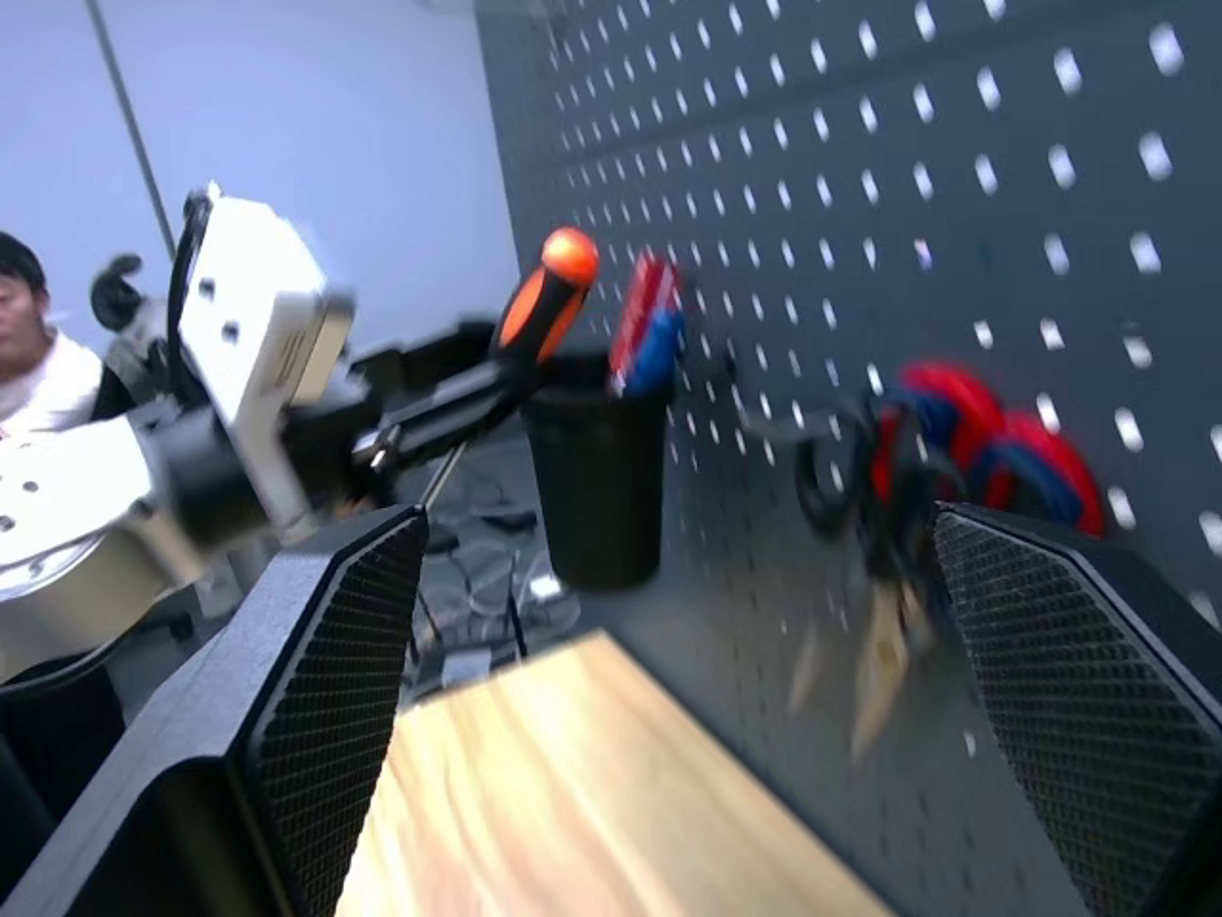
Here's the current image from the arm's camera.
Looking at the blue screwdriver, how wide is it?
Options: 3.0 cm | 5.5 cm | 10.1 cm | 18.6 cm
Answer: 3.0 cm
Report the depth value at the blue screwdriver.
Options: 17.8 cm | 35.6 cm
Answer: 35.6 cm
